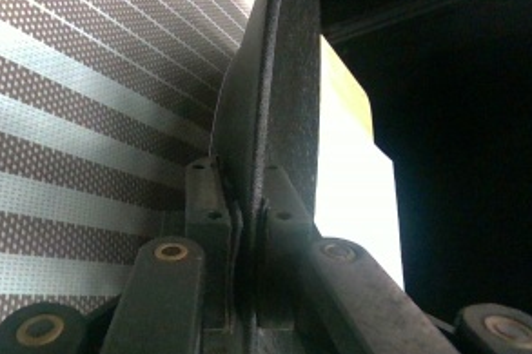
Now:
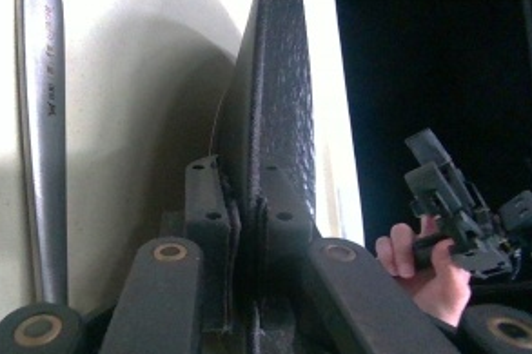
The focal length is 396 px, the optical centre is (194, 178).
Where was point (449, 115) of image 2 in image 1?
out of view
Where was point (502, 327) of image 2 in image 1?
on the gripper
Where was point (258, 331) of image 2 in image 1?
moved
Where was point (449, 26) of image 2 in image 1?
out of view
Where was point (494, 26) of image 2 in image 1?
out of view
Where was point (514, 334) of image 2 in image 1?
on the gripper
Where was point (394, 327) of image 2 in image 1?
on the gripper
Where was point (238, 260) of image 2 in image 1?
on the gripper
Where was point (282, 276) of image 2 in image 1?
on the gripper
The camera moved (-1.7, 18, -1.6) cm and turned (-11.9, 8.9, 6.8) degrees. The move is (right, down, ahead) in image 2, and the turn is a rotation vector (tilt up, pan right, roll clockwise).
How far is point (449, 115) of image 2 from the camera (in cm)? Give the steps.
Same point in image 1: out of view, so can't triangulate
Depth ≈ 106.9 cm
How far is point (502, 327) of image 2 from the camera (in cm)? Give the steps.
Same point in image 1: it moves with the camera, so can't triangulate
Depth ≈ 5.6 cm
